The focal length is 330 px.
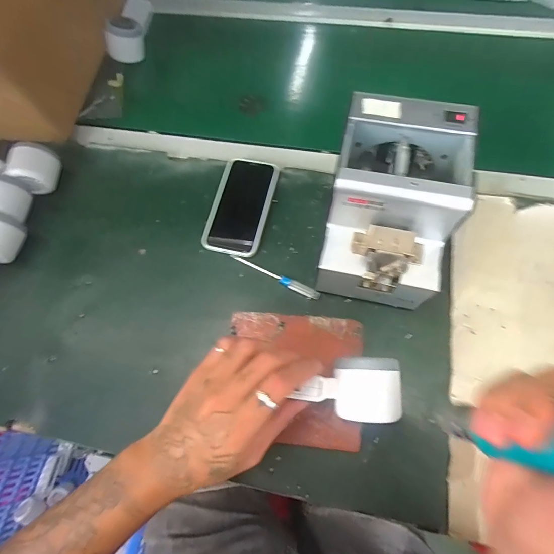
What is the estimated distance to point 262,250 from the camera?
1.472 ft

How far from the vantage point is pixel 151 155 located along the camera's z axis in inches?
19.59

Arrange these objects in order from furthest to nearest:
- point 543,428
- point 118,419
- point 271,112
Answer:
point 271,112
point 118,419
point 543,428

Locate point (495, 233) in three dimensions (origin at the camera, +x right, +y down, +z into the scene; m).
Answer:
(0.287, -0.057, 0.439)

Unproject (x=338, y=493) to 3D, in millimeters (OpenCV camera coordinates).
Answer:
(64, 225, 348)

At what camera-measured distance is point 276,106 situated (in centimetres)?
110.3

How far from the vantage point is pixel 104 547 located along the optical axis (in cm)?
26.6

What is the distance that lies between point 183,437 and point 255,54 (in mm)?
1046

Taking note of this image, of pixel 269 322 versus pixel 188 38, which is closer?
pixel 269 322

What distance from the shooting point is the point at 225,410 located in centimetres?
25.4

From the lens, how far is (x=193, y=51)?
850mm

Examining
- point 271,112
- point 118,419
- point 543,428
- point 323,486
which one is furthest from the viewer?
point 271,112

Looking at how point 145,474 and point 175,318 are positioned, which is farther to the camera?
point 175,318

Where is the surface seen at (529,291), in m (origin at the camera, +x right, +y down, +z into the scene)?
(0.308, 0.018, 0.409)

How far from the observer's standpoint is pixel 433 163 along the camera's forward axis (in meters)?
0.366

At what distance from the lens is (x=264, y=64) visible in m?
0.999

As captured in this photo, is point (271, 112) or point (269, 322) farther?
point (271, 112)

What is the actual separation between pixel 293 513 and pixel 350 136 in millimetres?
583

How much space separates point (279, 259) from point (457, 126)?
243 mm

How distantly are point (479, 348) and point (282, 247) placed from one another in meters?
0.266

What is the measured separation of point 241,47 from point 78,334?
889 mm

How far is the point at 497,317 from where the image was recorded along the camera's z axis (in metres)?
0.399

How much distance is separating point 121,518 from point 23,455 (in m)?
0.900
